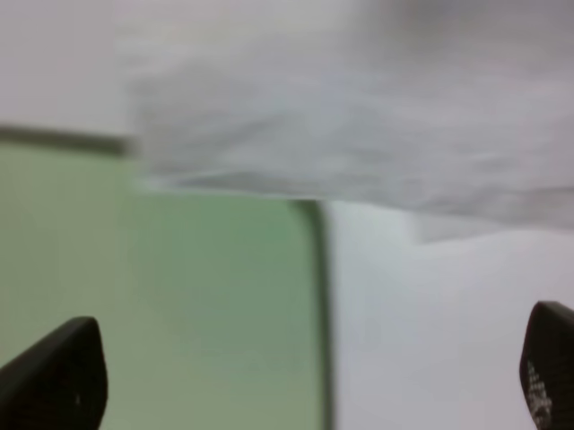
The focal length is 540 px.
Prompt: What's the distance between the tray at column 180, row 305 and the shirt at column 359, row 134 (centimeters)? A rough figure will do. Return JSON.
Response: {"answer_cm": 16}

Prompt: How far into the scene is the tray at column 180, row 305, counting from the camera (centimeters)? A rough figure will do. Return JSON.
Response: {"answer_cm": 33}

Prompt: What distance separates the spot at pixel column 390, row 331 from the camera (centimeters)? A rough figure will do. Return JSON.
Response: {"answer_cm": 27}

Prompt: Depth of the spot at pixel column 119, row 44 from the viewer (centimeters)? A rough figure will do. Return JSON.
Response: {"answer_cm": 26}

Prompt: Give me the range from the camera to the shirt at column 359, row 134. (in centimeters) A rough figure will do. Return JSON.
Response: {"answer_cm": 23}

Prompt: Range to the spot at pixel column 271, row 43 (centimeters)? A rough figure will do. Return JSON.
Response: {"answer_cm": 22}

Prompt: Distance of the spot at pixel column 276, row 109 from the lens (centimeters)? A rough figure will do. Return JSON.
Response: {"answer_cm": 24}

